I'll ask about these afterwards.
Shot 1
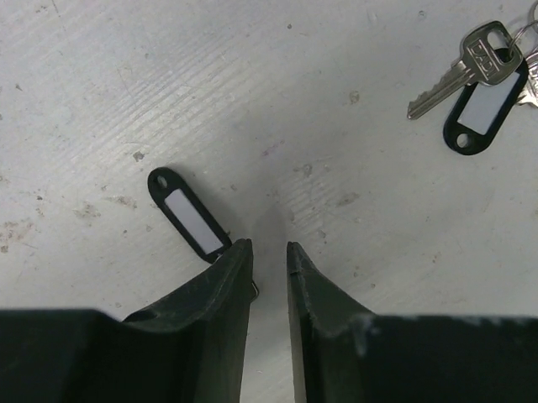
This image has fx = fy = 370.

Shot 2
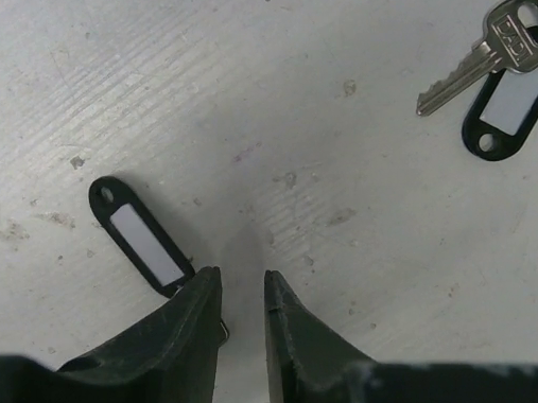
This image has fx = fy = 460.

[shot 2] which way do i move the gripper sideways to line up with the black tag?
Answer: right
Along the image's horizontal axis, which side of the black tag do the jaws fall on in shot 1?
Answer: left
